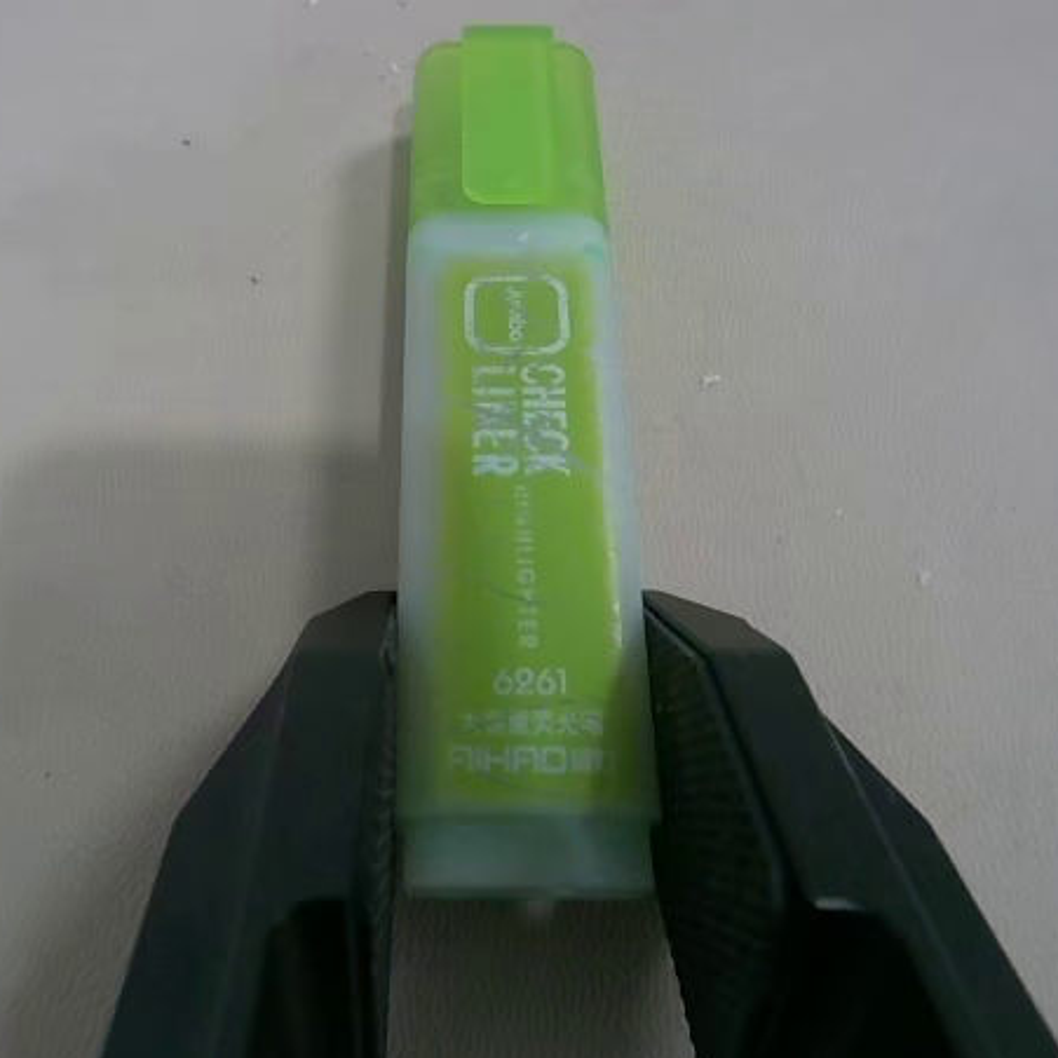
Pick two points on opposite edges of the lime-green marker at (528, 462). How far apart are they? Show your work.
Real span ~ 2.3 cm
Opposite edges: (404, 462), (625, 462)
Span in pixels = 625 - 404 = 221 px
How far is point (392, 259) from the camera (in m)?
0.117
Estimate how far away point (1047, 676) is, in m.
0.102
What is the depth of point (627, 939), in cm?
8.2
